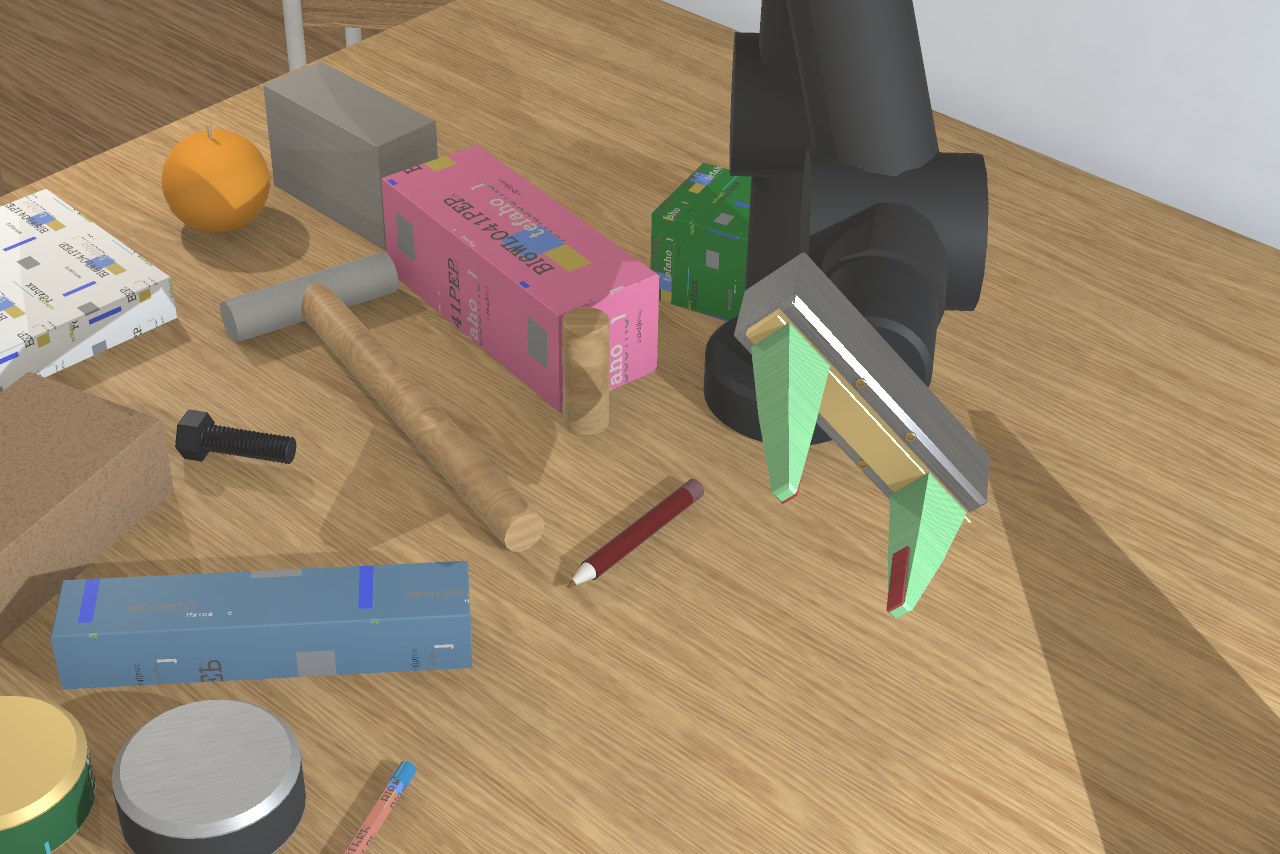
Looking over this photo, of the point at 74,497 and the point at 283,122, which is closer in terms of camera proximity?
the point at 74,497

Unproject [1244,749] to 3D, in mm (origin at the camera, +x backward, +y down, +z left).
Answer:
(-970, 157, -295)

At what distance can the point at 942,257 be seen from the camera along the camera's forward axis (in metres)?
0.93

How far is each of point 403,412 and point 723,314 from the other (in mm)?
229

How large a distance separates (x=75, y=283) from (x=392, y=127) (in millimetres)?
225

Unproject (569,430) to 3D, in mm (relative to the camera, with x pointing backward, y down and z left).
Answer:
(-1162, 2, 41)

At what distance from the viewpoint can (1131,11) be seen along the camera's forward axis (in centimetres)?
133.1

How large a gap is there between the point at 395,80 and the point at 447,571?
0.61 m

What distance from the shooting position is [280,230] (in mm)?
1336

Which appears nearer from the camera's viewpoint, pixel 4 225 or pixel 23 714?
pixel 23 714

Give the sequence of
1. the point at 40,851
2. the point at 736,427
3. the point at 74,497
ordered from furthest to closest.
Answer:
1. the point at 736,427
2. the point at 74,497
3. the point at 40,851

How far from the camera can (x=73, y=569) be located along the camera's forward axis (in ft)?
3.45

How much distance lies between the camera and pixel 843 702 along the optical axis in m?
0.99

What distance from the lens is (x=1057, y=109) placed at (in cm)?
140.8

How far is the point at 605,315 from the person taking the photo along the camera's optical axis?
3.706 ft

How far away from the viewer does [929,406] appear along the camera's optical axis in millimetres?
868

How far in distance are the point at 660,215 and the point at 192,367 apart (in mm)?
302
